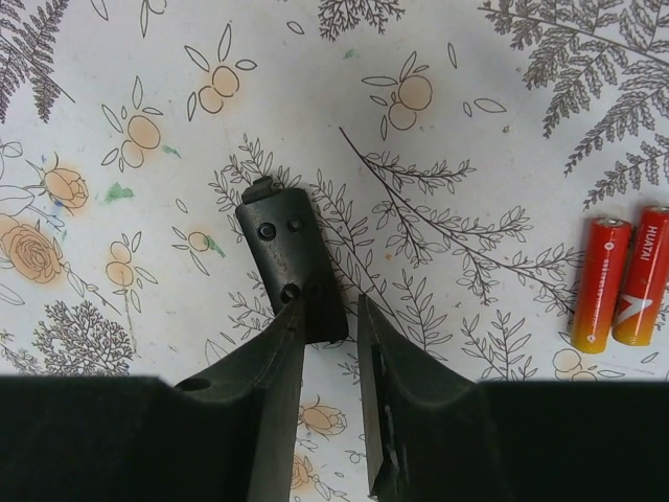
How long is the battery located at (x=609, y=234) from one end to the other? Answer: ~4.3 centimetres.
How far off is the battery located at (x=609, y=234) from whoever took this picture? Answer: ~11.7 centimetres.
